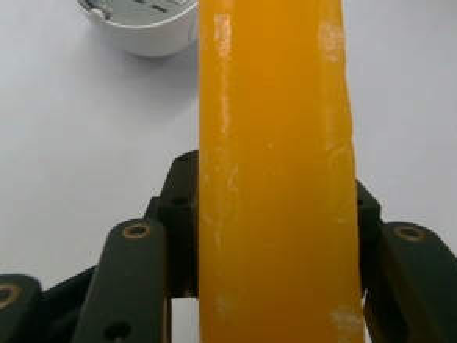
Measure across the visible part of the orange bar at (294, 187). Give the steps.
True size ~ 3.4 cm
Endpoints: (199, 187), (354, 187)
Size in the image = 354 - 199 = 155 px
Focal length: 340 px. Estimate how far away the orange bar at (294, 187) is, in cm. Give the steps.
Depth = focal length * true size / size in the image = 340 * 3.4 / 155 = 7.5 cm
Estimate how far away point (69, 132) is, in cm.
21.3
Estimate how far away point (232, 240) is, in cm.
7.2
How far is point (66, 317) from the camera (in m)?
0.07
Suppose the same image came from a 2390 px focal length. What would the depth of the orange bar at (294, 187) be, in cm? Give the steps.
Depth = focal length * true size / size in the image = 2390 * 3.4 / 155 = 52.4 cm
